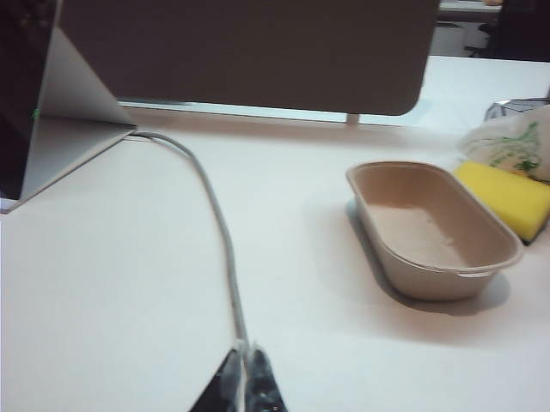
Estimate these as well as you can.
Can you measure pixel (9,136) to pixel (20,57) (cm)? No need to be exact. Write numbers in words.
nine centimetres
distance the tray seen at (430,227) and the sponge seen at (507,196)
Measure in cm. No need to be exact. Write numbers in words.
nine centimetres
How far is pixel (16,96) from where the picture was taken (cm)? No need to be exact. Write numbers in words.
forty-five centimetres
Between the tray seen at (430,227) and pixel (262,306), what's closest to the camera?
pixel (262,306)
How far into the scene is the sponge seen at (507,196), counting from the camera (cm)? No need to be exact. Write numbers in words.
forty-three centimetres
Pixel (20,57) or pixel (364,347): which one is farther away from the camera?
pixel (20,57)
